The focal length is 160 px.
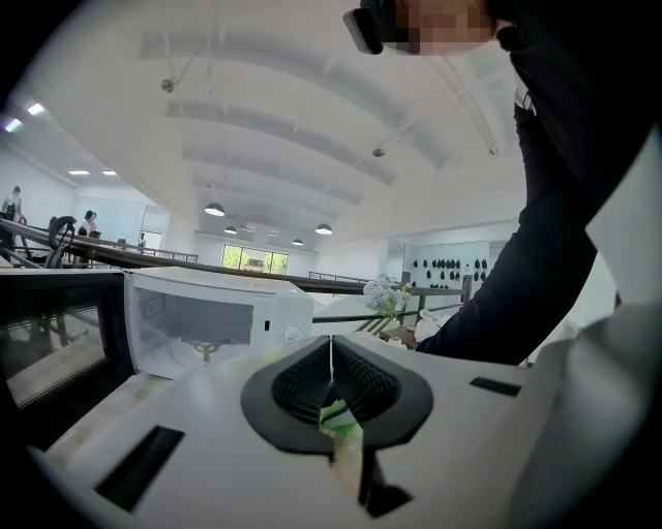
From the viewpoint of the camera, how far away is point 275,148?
295.8 centimetres

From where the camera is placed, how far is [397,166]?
313.2cm

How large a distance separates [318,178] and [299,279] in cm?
398.6

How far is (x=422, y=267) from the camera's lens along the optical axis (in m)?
4.744

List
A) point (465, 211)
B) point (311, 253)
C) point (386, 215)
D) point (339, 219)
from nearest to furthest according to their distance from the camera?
point (465, 211) < point (386, 215) < point (339, 219) < point (311, 253)

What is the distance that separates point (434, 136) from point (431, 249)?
3395 mm

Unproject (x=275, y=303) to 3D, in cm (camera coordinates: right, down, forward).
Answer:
(-11.0, 8.3, 30.1)

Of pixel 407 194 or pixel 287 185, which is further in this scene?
pixel 287 185

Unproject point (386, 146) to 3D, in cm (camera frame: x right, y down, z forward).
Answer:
(112.3, -233.3, 261.0)

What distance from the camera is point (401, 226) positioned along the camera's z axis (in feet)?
11.769

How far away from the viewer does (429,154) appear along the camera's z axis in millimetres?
2438

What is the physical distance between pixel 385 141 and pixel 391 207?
5.955 ft

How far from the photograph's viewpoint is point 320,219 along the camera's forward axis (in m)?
6.145

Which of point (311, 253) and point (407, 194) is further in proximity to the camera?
point (311, 253)

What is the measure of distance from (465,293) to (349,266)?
382.6 centimetres

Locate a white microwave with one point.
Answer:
(206,309)

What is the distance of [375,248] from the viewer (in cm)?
492.0

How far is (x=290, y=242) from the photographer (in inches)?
258.95
